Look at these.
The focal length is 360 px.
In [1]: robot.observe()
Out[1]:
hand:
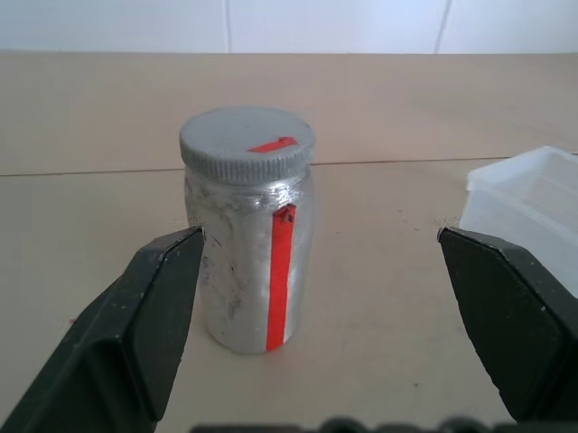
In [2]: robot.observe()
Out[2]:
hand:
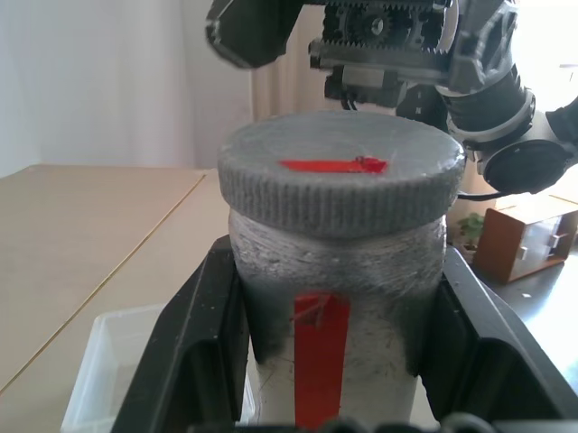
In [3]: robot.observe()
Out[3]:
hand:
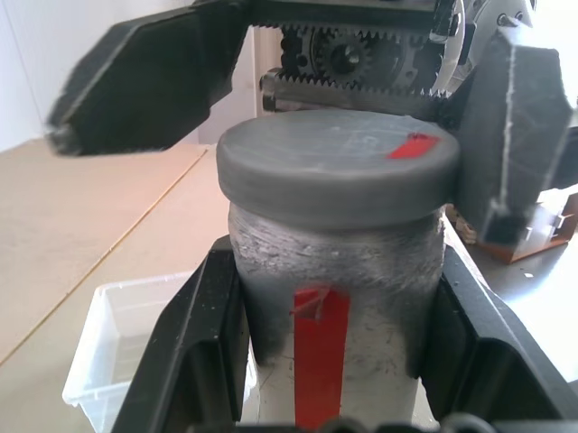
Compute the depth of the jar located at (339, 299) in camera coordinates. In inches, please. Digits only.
2.4

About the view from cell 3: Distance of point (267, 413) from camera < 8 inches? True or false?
true

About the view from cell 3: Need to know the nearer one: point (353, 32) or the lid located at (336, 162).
lid located at (336, 162)

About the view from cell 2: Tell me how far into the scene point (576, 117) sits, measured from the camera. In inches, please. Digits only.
10.3

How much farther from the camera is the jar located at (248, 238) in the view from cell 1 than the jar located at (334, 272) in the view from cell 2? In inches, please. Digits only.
3.2

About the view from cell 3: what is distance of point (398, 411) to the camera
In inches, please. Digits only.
3.1

